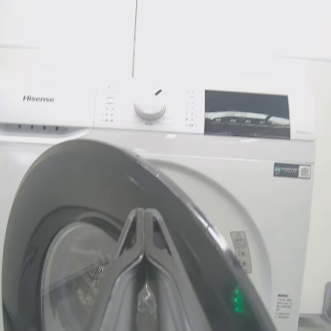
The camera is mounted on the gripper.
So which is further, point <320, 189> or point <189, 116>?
Point <320, 189> is deeper.

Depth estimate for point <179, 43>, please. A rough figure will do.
Depth: 41 in.

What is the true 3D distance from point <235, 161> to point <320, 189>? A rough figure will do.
35 in or so.

